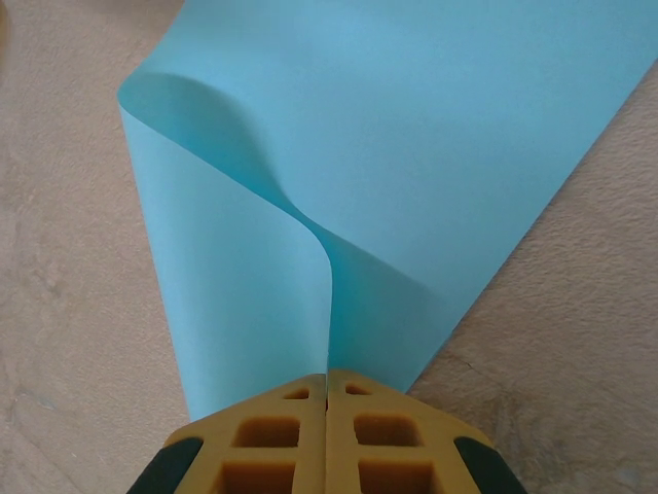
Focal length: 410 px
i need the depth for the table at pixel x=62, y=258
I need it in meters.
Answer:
0.130
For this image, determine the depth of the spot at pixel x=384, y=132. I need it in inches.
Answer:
3.4
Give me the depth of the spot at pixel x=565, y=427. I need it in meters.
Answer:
0.077
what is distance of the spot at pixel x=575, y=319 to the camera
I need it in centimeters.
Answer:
7.5
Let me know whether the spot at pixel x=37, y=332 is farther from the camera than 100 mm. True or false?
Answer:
True.
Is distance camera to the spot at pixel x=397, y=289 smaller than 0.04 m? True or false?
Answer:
False.
